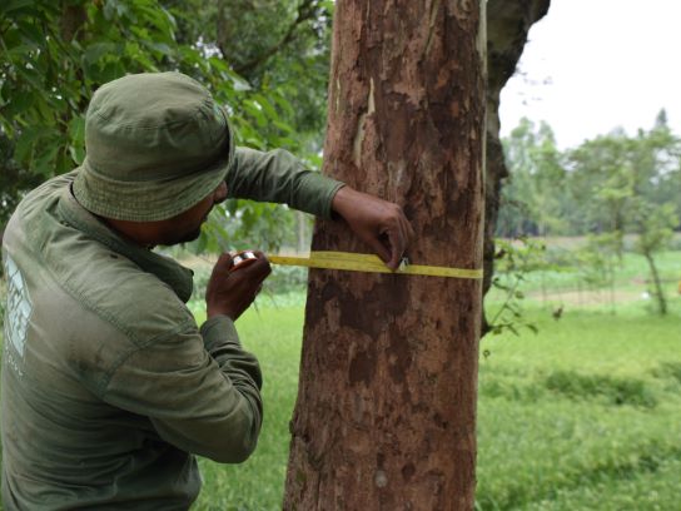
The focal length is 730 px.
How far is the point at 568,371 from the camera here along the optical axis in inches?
351

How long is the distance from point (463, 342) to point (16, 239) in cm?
95

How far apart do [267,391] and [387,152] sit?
6441 millimetres

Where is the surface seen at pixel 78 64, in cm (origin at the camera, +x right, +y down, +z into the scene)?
(-99, -72, 274)

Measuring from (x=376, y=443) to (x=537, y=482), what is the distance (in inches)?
139

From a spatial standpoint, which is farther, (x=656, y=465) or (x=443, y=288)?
(x=656, y=465)

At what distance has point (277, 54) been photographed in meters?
7.46

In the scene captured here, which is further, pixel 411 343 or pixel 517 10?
pixel 517 10

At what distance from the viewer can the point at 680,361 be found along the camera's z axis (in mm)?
9617

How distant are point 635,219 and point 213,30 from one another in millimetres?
12403

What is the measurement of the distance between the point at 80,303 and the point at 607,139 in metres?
17.4

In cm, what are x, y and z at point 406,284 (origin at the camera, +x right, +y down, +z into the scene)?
(14, 6, 155)

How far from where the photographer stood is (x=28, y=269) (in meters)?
1.37

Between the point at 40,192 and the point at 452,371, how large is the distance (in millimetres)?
966

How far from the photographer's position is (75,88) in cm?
294

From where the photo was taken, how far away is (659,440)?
5.74 meters

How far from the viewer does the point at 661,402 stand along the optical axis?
25.3ft

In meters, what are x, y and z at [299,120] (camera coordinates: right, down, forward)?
(-0.46, -1.51, 8.16)

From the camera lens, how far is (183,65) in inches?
177

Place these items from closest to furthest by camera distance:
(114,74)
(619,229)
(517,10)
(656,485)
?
(114,74) → (517,10) → (656,485) → (619,229)

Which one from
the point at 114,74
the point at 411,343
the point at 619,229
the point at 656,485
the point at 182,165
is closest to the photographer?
the point at 182,165

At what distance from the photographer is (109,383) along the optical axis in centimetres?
125

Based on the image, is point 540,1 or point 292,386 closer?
point 540,1
